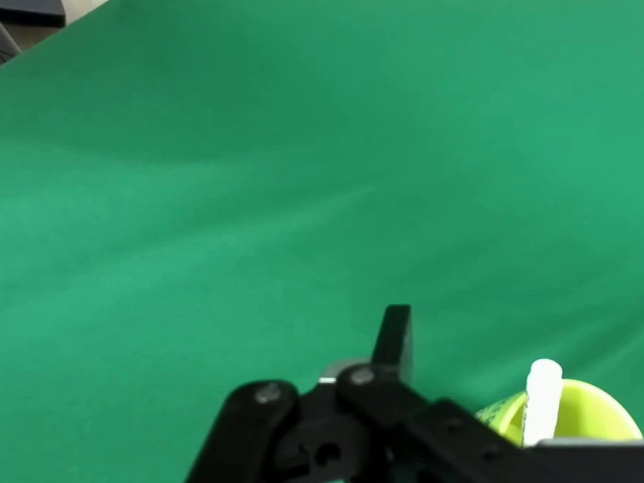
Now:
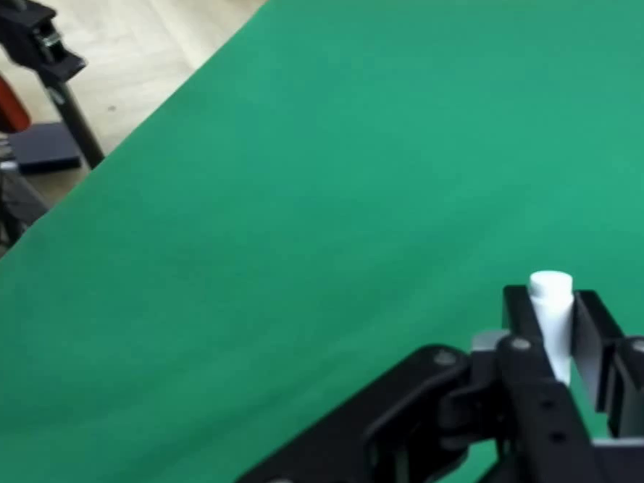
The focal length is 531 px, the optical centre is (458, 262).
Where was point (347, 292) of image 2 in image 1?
[401, 118]
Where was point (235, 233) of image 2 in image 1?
[306, 46]
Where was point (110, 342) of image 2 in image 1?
[194, 105]
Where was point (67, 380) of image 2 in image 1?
[155, 125]
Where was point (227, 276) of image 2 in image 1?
[299, 79]
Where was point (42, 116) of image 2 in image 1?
out of view
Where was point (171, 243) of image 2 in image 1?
[249, 39]
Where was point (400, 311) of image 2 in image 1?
[446, 144]
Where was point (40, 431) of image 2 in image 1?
[131, 159]
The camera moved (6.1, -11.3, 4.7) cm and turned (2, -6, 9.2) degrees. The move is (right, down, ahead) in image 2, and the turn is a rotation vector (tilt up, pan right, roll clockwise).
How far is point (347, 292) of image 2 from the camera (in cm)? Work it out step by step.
Match in image 1: (401, 118)
Lens distortion: small
Corrected for the turn = (401, 118) rotated by (-2, 6, -9.2) degrees = (436, 145)
Shift in y = 145 - 292 = -147 px
Pixels from centre = 145 - 262 = -117 px
Depth = (focal length * move down - pixels from centre * move ahead) / shift = (531 * (-11.3) - (-117) * 4.7) / (-147) = (-6000.3 - (-549.9)) / (-147) = -5450.4 / (-147) = 37.1 cm
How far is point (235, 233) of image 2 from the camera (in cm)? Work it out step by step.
Match in image 1: (306, 46)
Lens distortion: small
Corrected for the turn = (306, 46) rotated by (-2, 6, -9.2) degrees = (336, 94)
Shift in y = 94 - 233 = -139 px
Pixels from centre = 94 - 262 = -168 px
Depth = (focal length * move down - pixels from centre * move ahead) / shift = (531 * (-11.3) - (-168) * 4.7) / (-139) = (-6000.3 - (-789.6)) / (-139) = -5210.7 / (-139) = 37.5 cm
